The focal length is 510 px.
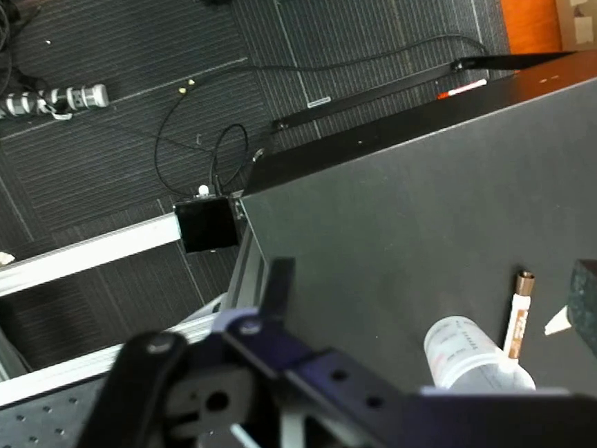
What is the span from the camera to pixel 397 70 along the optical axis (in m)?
1.175

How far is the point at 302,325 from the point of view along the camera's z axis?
22.34 inches

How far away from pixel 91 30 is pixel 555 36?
42.01 inches

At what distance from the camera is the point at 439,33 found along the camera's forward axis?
1.153m

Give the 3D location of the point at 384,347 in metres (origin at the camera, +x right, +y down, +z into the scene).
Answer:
(0.100, 0.143, 0.581)

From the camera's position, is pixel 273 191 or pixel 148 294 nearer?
pixel 273 191

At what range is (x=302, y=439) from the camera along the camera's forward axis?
99mm

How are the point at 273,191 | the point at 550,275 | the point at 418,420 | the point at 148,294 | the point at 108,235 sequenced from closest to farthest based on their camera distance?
the point at 418,420, the point at 273,191, the point at 550,275, the point at 108,235, the point at 148,294

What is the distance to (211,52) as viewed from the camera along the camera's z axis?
1.163m

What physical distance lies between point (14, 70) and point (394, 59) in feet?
2.781

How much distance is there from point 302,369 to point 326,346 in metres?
0.497

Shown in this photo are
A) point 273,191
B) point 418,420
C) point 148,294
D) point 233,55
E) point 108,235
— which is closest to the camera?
point 418,420

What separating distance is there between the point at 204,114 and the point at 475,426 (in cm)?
118.1

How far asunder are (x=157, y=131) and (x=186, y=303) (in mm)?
435

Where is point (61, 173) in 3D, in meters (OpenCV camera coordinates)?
(-0.556, -0.119, 1.244)

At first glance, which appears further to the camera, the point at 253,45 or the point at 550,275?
the point at 253,45

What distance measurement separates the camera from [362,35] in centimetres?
115.3

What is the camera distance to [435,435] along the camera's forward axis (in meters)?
0.074

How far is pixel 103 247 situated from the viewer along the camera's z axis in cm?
108.0

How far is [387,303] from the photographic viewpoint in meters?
0.563

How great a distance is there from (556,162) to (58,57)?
1078 mm

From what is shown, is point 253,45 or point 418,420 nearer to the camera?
point 418,420

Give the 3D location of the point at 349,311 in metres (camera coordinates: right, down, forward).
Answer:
(0.057, 0.098, 0.564)
